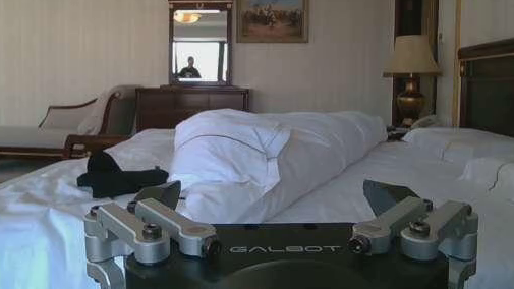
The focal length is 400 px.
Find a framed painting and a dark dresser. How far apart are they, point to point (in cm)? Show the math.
Framed painting: at (273, 14), depth ≈ 447.6 cm
Dark dresser: at (164, 106), depth ≈ 410.2 cm
Difference in the image plane ≈ 151.9 cm
Depth difference = 447.6 − 410.2 = 37.4 cm
Straight-line distance = √(difference in the image plane² + depth difference²) = √(151.9² + 37.4²) = 156.4 cm
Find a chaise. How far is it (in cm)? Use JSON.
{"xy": [117, 106], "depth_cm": 400.0}
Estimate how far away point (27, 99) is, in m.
4.671
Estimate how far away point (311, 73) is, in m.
4.479
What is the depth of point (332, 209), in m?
1.195
